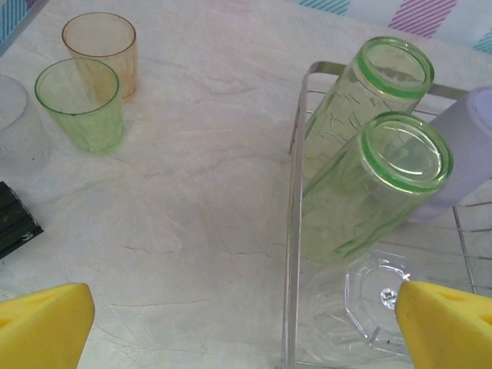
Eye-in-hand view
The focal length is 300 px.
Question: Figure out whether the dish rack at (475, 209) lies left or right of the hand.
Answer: right

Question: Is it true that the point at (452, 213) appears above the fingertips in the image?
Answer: yes

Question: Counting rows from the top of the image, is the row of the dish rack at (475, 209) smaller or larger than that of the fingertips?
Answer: smaller

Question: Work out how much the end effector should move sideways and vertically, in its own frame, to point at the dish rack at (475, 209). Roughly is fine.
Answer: right by 30 centimeters / down by 12 centimeters

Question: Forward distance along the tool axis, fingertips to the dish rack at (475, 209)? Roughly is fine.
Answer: 26 centimeters

